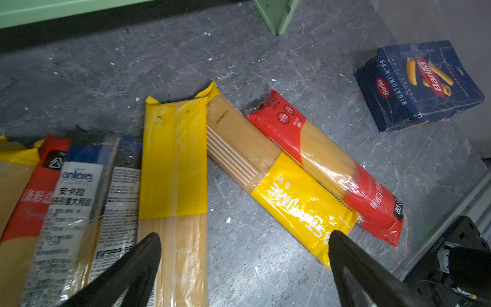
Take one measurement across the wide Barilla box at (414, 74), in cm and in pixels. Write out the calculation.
Actual span ≈ 15.0 cm
Edge pixels: (401, 45), (435, 121)
Span in the image = √((435 − 401)² + (121 − 45)²) = 83 px
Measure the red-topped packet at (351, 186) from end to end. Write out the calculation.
Actual span ≈ 27.2 cm
Edge pixels: (263, 103), (400, 232)
Span in the image = √((400 − 263)² + (232 − 103)²) = 188 px
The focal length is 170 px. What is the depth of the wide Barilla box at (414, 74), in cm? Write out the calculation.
Depth = focal length × actual span / span in the image = 170 × 15.0 / 83 = 30.7 cm
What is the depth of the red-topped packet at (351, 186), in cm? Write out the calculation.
Depth = focal length × actual span / span in the image = 170 × 27.2 / 188 = 24.6 cm
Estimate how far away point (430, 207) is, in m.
0.33
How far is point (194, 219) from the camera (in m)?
0.21
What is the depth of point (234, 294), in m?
0.22
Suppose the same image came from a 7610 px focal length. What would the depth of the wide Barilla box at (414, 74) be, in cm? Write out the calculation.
Depth = focal length × actual span / span in the image = 7610 × 15.0 / 83 = 1375.3 cm
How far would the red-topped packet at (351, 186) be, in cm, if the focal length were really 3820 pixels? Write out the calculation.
Depth = focal length × actual span / span in the image = 3820 × 27.2 / 188 = 552.7 cm
